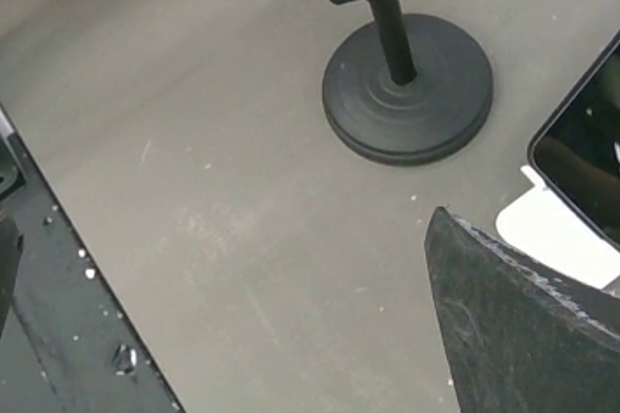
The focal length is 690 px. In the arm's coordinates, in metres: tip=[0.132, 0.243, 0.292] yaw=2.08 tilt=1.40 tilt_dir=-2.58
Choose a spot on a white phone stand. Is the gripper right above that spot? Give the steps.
White phone stand: pixel (538, 223)
Spot straight below the gripper: (355, 408)
Gap right in the image ≈ 0.116 m
Gap up in the image ≈ 0.097 m
Image right, in the arm's axes = (cos(yaw), sin(yaw)) = (cos(2.08), sin(2.08)) = (-0.487, 0.873)
Image up, in the arm's axes = (-sin(yaw), cos(yaw)) = (-0.873, -0.487)
Move = gap right · image right + gap up · image up = 0.116 · (-0.487, 0.873) + 0.097 · (-0.873, -0.487) = (-0.141, 0.054) m
Goal = tip + move = (0.132, 0.243) + (-0.141, 0.054) = (-0.009, 0.297) m
Distance to move = √((-0.141)² + 0.054²) = 0.151 m
Lined up (within 0.02 m)? 0.151 ≥ 0.02, so no
